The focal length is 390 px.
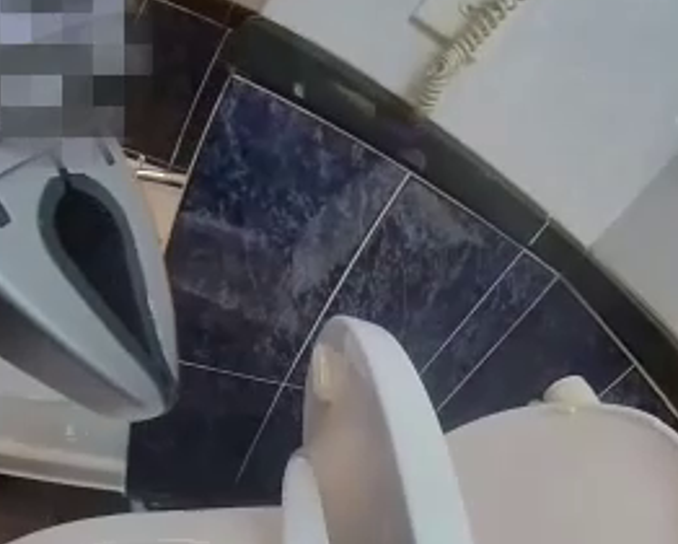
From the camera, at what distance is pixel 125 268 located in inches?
6.73

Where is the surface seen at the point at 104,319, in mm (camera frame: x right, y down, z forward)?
(-86, 13, 143)

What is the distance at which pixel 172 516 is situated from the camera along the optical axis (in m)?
0.430

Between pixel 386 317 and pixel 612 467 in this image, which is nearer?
pixel 612 467

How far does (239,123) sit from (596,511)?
544mm

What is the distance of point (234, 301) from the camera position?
1.914 ft

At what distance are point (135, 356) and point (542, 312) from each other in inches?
25.76

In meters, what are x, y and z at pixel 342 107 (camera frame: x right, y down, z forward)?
(-0.001, -0.186, 0.466)

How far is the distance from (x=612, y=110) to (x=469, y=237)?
27.7 cm

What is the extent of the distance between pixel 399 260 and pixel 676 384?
428 mm

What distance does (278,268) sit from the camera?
56.6 centimetres

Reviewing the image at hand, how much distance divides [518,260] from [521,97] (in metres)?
0.253

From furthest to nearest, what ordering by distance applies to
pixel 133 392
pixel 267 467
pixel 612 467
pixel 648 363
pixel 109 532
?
pixel 267 467 > pixel 648 363 > pixel 109 532 > pixel 612 467 > pixel 133 392

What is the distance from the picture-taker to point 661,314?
0.431 m

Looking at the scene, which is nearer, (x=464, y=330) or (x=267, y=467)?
(x=464, y=330)

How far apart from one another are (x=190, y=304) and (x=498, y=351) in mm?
536

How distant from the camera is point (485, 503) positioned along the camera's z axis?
1.092 ft

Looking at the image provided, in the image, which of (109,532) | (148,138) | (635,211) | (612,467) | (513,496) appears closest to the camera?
(612,467)

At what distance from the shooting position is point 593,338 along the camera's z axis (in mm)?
518

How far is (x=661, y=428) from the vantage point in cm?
23.8

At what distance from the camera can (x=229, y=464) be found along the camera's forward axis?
0.778m

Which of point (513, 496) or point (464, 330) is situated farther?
point (464, 330)

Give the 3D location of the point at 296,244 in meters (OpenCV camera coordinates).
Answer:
(-0.056, -0.036, 0.551)
